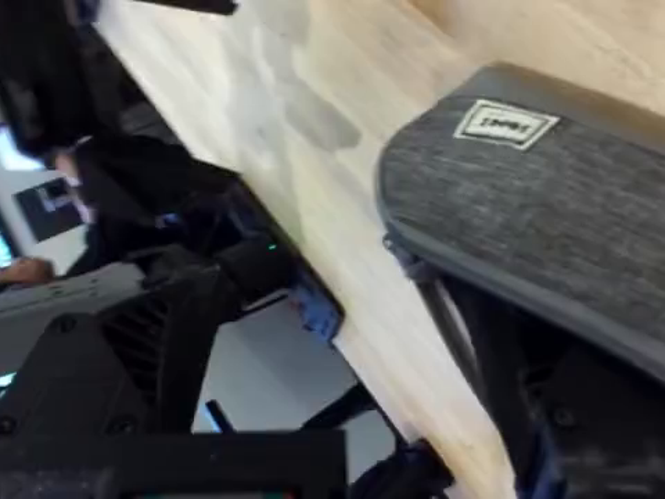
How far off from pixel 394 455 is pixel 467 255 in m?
0.37

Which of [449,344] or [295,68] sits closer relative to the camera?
[449,344]

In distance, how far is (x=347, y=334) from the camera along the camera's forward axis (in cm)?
50.6

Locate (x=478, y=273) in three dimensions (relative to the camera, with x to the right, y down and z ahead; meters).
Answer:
(0.049, 0.008, 0.169)

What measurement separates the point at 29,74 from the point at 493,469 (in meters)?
0.41

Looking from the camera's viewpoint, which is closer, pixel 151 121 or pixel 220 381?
pixel 220 381

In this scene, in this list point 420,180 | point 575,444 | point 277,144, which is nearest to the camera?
point 575,444

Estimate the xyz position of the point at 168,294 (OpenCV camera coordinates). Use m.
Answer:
(-0.051, 0.014, 0.159)

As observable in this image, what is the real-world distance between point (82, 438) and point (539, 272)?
129 millimetres

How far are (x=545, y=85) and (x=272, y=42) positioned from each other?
0.24 metres

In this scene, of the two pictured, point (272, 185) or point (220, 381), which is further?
point (220, 381)

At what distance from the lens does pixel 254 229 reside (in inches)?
21.74

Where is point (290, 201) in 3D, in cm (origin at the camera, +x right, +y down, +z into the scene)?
(-4.0, -4.6, 48.3)

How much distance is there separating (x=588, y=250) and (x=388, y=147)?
0.11 m

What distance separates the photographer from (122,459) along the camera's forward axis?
9.7cm

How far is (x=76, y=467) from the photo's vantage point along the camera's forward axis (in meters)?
0.10

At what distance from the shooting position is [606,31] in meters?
0.20

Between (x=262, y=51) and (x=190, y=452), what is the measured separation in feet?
1.21

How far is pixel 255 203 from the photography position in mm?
539

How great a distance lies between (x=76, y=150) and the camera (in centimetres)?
30.8

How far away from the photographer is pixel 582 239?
155 millimetres

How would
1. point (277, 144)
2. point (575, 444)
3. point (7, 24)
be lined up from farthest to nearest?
point (277, 144) > point (7, 24) > point (575, 444)

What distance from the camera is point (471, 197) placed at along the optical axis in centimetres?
18.4
